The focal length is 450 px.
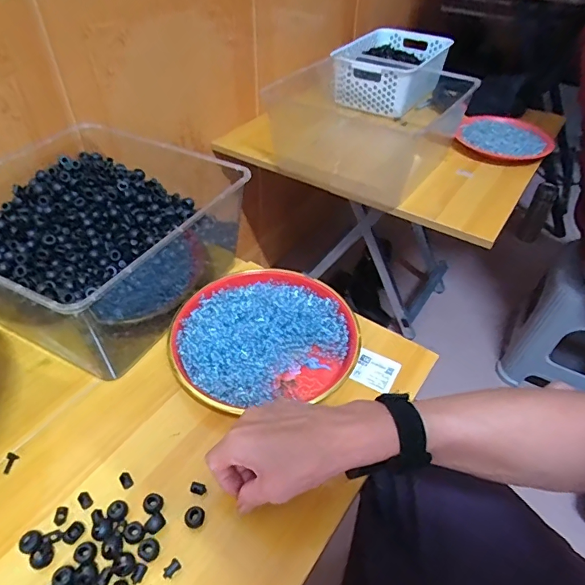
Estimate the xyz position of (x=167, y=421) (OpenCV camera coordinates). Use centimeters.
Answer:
(-13.3, 13.7, 48.1)

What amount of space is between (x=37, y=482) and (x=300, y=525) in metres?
0.28

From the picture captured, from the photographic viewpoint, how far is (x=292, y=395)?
0.49m

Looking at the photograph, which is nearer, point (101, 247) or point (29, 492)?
point (29, 492)

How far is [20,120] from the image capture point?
576 millimetres

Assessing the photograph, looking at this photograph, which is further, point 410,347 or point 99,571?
point 410,347

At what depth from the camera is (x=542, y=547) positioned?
48.0 centimetres

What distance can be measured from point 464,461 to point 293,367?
21.2 centimetres

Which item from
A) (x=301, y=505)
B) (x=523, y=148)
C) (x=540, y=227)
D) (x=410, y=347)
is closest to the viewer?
(x=301, y=505)

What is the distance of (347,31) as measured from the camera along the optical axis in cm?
103.2

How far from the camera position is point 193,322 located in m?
0.52

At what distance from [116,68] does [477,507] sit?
2.396 ft

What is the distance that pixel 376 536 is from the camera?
22.64 inches

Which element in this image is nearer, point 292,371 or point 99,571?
point 99,571

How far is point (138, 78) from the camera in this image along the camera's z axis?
0.68 m

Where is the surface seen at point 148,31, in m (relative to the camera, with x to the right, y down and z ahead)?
(-0.211, -0.382, 0.664)

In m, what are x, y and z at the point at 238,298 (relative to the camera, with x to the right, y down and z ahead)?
(-0.066, 0.007, 0.552)

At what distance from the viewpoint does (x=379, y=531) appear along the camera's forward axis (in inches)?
22.43

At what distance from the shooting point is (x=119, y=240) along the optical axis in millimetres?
591

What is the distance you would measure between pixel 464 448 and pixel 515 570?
220mm

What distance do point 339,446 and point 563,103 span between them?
1332 mm

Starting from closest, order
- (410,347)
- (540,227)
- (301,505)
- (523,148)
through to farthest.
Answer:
(301,505) → (410,347) → (523,148) → (540,227)

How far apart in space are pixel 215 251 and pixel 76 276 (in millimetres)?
178
